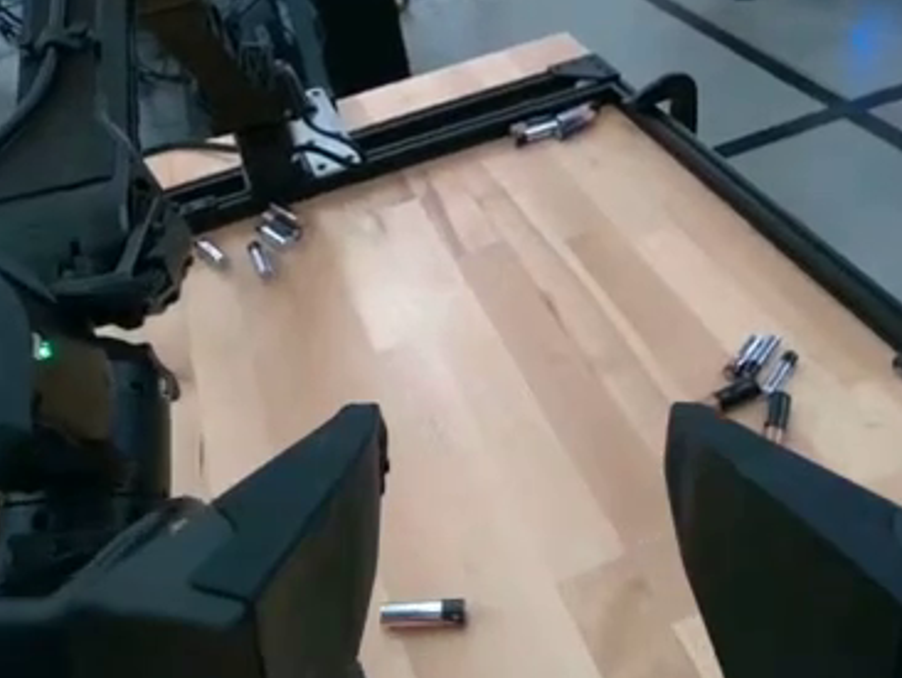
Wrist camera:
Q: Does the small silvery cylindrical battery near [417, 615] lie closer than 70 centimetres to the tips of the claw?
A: yep
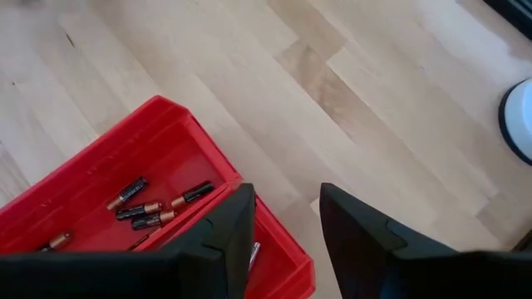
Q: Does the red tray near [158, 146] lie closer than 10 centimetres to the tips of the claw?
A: nope
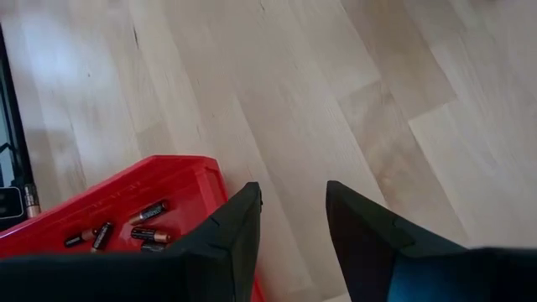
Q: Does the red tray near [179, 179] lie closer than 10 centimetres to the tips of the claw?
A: nope
